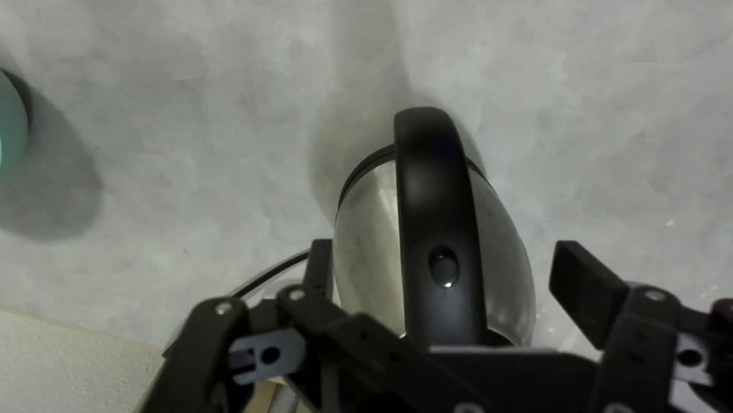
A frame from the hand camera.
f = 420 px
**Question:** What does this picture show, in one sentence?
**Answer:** A robot gripper is positioned over a silver metal kettle with a black handle on a pale grey surface.

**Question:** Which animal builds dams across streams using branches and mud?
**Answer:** The beaver

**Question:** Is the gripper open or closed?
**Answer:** It is open.

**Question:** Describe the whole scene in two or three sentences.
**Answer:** A rounded silver kettle with a thick black handle sits on a mottled light grey surface, seen from above. The dark jaws of a gripper reach in from the bottom of the view on either side of it, and a black cord runs off to the left. Part of a teal object shows at the left edge, casting a soft shadow.

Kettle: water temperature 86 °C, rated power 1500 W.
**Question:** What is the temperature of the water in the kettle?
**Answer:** The water in the kettle is at 86 °C.

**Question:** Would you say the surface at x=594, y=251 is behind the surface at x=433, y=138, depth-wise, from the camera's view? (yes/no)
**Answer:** Yes.

